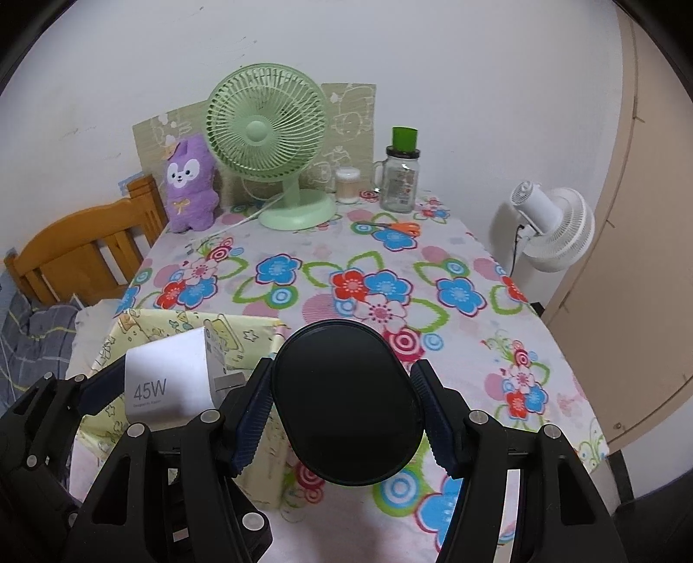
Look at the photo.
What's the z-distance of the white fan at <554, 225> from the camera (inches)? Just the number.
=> 22.6
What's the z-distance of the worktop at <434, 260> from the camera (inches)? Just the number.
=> 17.4
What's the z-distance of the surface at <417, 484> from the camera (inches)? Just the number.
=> 7.9
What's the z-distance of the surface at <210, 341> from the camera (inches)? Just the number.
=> 4.9
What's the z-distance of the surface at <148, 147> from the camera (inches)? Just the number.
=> 17.7
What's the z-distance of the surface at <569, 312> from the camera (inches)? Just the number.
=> 39.6
